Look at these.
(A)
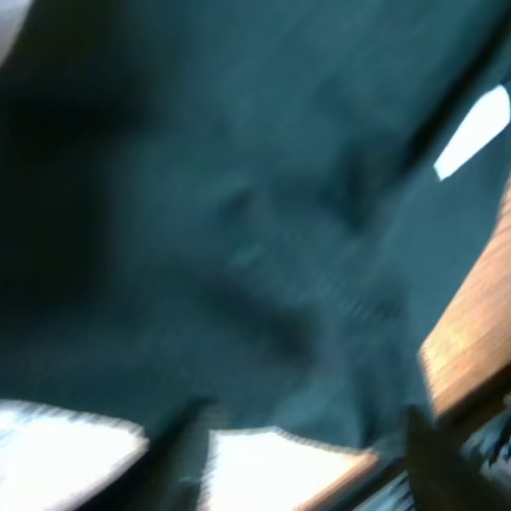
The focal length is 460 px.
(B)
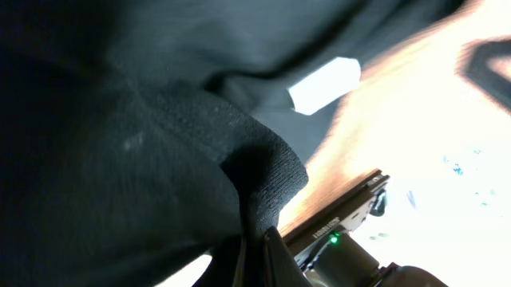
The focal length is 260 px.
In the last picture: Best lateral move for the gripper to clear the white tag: left.
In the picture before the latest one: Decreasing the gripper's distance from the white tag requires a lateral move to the right.
